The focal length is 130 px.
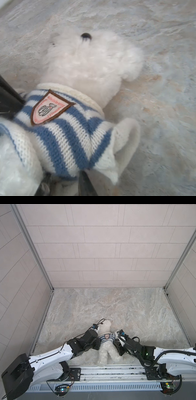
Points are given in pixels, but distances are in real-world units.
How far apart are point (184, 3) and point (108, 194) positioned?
40.4 centimetres

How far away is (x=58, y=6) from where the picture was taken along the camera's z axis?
0.419 meters

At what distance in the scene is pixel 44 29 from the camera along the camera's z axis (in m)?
0.350

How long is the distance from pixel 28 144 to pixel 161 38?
31.0 centimetres

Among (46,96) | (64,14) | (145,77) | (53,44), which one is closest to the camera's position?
(46,96)

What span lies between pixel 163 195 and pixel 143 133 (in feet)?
0.219

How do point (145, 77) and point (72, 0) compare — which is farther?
point (72, 0)

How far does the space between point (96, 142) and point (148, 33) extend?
0.934 feet

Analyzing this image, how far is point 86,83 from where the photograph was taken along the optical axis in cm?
14.1

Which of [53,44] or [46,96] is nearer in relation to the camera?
[46,96]

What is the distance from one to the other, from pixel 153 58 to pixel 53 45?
0.194 meters

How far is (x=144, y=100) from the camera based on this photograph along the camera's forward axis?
22.2 cm

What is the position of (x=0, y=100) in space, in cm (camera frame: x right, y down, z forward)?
(-9.5, 0.2, 10.5)

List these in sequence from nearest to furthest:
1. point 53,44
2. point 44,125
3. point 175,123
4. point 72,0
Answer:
point 44,125 < point 53,44 < point 175,123 < point 72,0

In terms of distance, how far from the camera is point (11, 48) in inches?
12.31

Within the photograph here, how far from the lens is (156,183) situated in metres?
0.164

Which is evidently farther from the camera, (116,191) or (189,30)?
(189,30)

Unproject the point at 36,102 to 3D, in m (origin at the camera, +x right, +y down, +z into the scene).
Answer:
(-0.059, 0.004, 0.112)

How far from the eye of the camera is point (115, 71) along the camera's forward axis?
0.156 m

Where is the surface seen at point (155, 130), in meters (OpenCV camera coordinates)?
(0.074, 0.042, 0.197)

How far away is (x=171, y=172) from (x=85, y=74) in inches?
5.72

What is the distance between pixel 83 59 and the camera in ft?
0.476

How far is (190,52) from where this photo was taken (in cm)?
27.5
